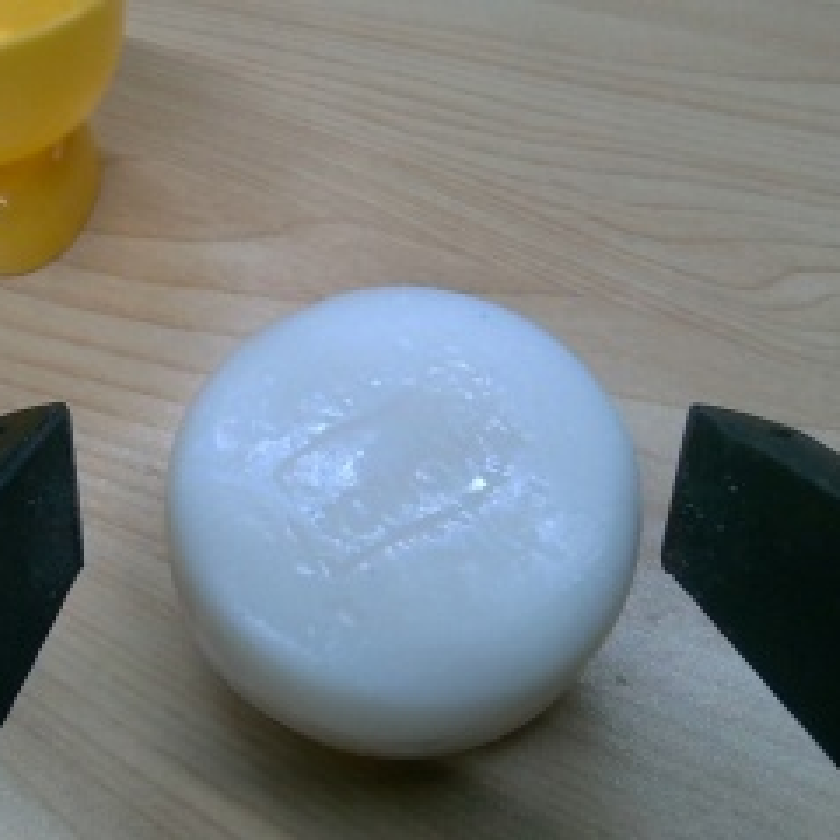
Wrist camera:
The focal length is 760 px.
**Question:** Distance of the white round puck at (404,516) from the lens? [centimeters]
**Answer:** 9.7

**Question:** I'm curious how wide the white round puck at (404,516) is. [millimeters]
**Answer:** 60

